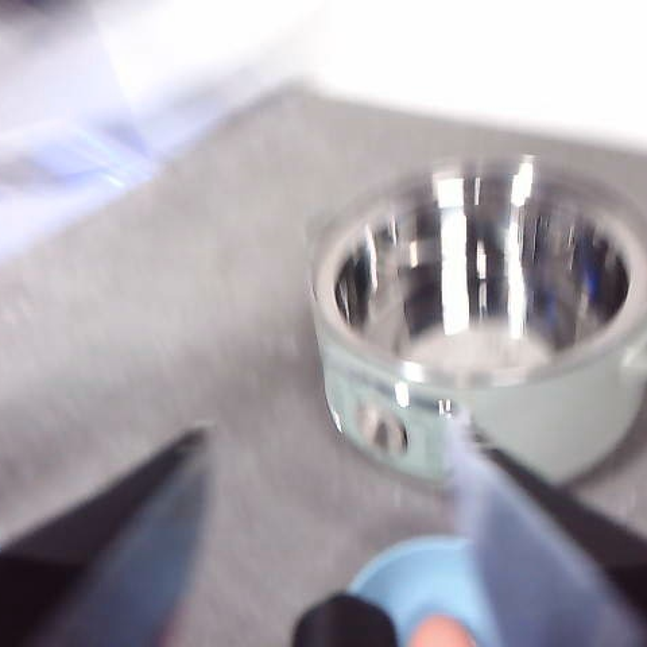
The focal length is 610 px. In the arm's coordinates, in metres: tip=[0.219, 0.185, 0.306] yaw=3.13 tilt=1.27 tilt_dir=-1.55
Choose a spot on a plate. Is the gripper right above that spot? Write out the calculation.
Plate: at (399, 584)
Where the gripper would land: below the image
Offset right in the image ~ 0.011 m
Offset up in the image ~ 0.103 m
Image right, in the arm's axes = (cos(yaw), sin(yaw)) = (cos(3.13), sin(3.13)) = (-1.000, 0.012)
Image up, in the arm's axes = (-sin(yaw), cos(yaw)) = (-0.012, -1.000)
Move = offset right * image right + offset up * image up = 0.011 * (-1.000, 0.012) + 0.103 * (-0.012, -1.000) = (-0.012, -0.103) m
New position = tip + move = (0.219, 0.185) + (-0.012, -0.103) = (0.207, 0.082) m
Distance to move = sqrt((-0.012)**2 + (-0.103)**2) = 0.104 m
Lined up (within 0.02 m)? 0.104 >= 0.02, so no
